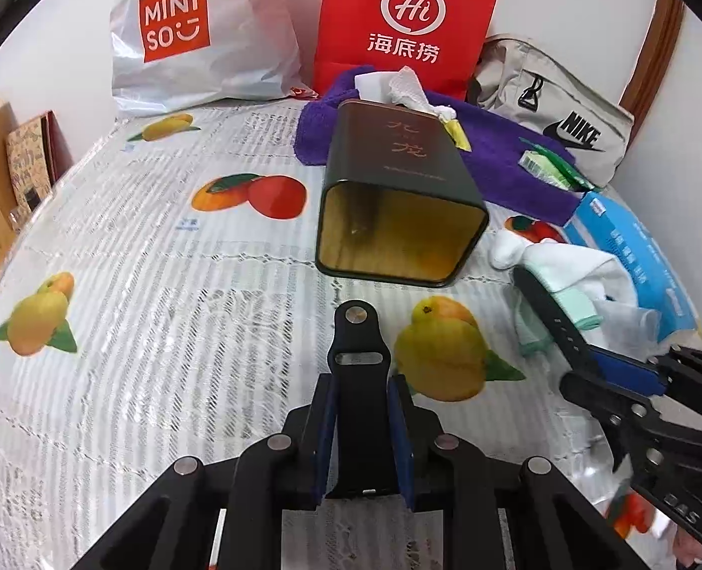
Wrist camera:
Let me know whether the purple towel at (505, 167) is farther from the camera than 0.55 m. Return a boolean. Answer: false
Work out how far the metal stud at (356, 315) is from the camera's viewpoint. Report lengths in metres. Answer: 0.149
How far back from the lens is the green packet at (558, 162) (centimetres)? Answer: 30.5
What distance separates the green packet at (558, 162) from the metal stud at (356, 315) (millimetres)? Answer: 350
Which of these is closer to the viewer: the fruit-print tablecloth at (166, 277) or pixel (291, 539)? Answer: pixel (291, 539)
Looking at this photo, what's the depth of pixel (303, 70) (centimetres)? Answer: 35.8
